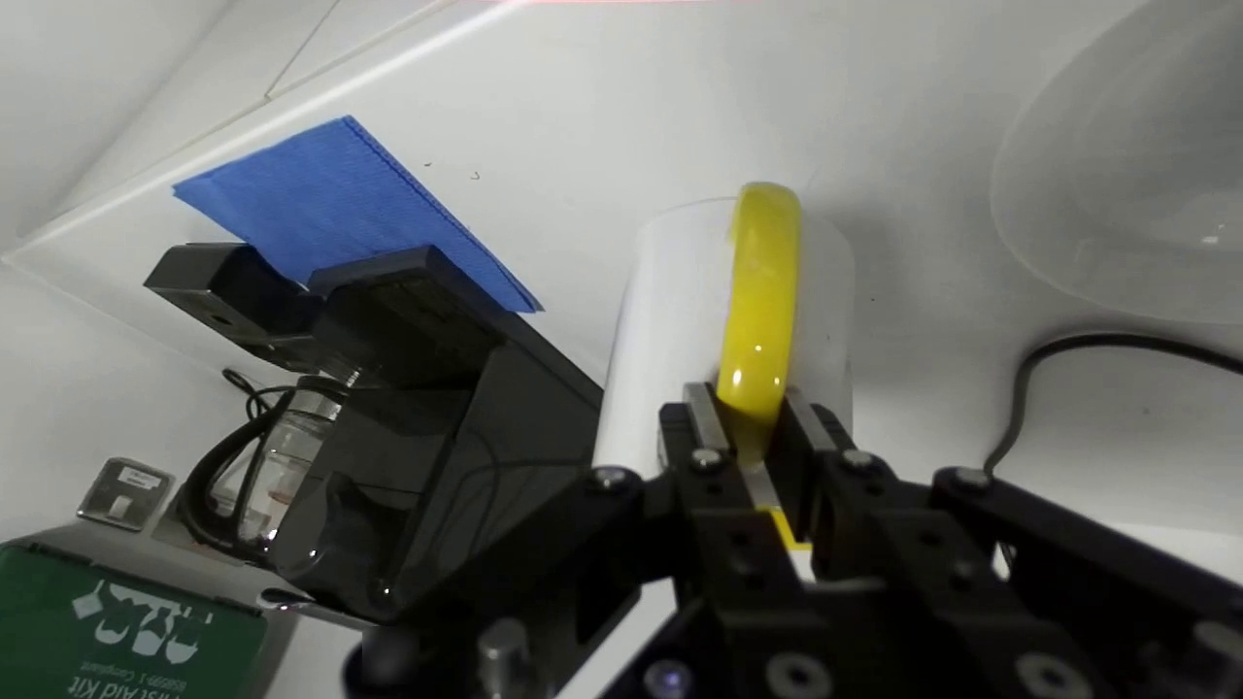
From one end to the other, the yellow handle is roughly 71 mm.
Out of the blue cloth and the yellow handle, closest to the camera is the yellow handle.
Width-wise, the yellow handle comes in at 16 mm.
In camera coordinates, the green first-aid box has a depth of 825 mm.
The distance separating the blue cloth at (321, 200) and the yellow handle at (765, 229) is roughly 401 mm.
